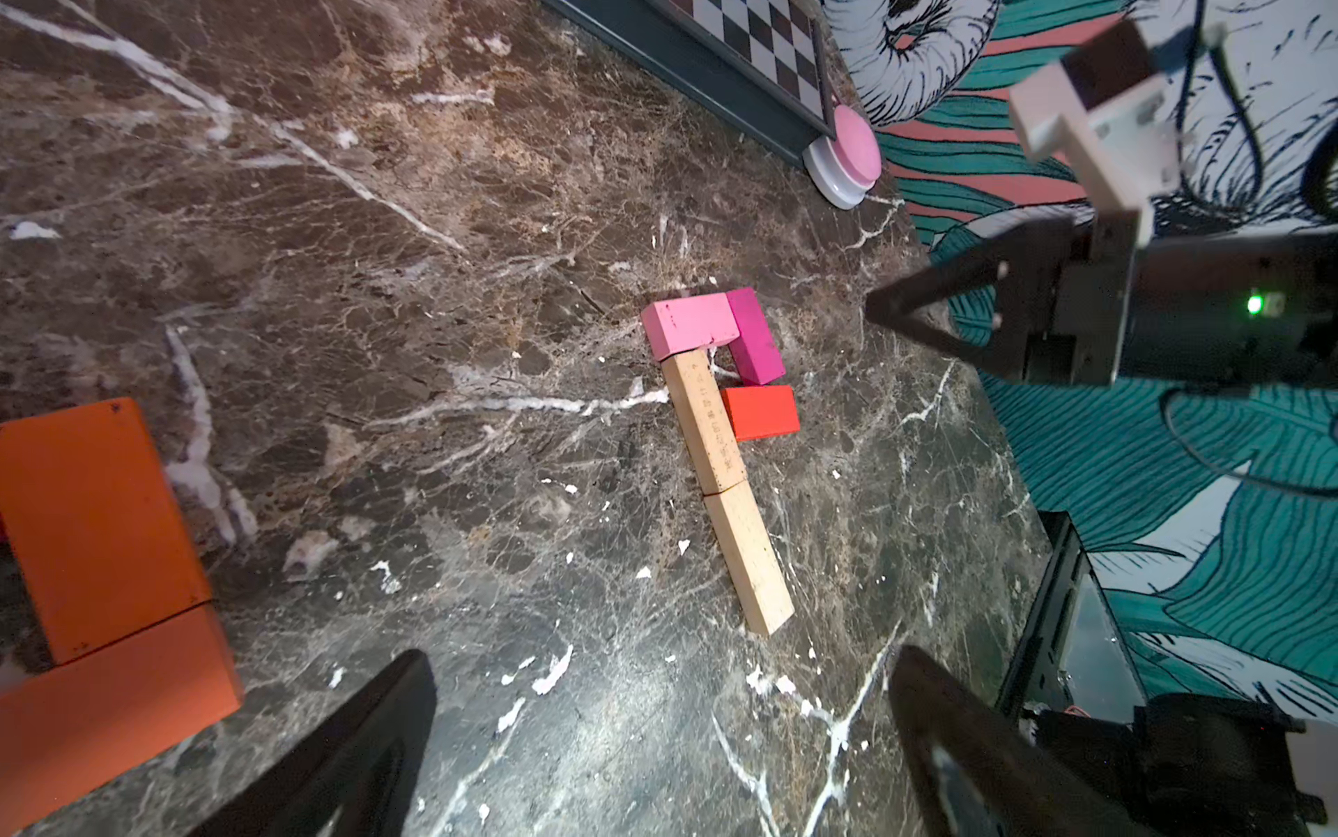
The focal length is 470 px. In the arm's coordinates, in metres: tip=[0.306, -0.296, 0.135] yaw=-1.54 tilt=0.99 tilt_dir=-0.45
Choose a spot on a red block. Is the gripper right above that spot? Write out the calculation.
Red block: pixel (764, 413)
Spot straight below the gripper: (484, 636)
Error right in the picture ≈ 0.149 m
Error up in the picture ≈ 0.112 m
Picture right, in the arm's axes = (cos(yaw), sin(yaw)) = (cos(-1.54), sin(-1.54)) = (0.031, -1.000)
Picture up, in the arm's axes = (-sin(yaw), cos(yaw)) = (1.000, 0.031)
Move = error right · picture right + error up · picture up = 0.149 · (0.031, -1.000) + 0.112 · (1.000, 0.031) = (0.117, -0.146) m
Goal = tip + move = (0.306, -0.296) + (0.117, -0.146) = (0.423, -0.442) m
Length of the move = √(0.117² + (-0.146)²) = 0.187 m
Lined up (within 0.02 m)? 0.187 ≥ 0.02, so no
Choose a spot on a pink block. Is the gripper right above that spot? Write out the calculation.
Pink block: pixel (755, 350)
Spot straight below the gripper: (484, 636)
Error right in the picture ≈ 0.145 m
Error up in the picture ≈ 0.152 m
Picture right, in the arm's axes = (cos(yaw), sin(yaw)) = (cos(-1.54), sin(-1.54)) = (0.031, -1.000)
Picture up, in the arm's axes = (-sin(yaw), cos(yaw)) = (1.000, 0.031)
Move = error right · picture right + error up · picture up = 0.145 · (0.031, -1.000) + 0.152 · (1.000, 0.031) = (0.156, -0.140) m
Goal = tip + move = (0.306, -0.296) + (0.156, -0.140) = (0.462, -0.436) m
Length of the move = √(0.156² + (-0.140)²) = 0.210 m
Lined up (within 0.02 m)? 0.210 ≥ 0.02, so no
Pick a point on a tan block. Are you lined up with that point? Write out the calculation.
Tan block: pixel (736, 518)
Spot straight below the gripper: (484, 636)
Error right in the picture ≈ 0.125 m
Error up in the picture ≈ 0.051 m
Picture right, in the arm's axes = (cos(yaw), sin(yaw)) = (cos(-1.54), sin(-1.54)) = (0.031, -1.000)
Picture up, in the arm's axes = (-sin(yaw), cos(yaw)) = (1.000, 0.031)
Move = error right · picture right + error up · picture up = 0.125 · (0.031, -1.000) + 0.051 · (1.000, 0.031) = (0.055, -0.123) m
Goal = tip + move = (0.306, -0.296) + (0.055, -0.123) = (0.361, -0.419) m
Length of the move = √(0.055² + (-0.123)²) = 0.135 m
Lined up (within 0.02 m)? 0.135 ≥ 0.02, so no
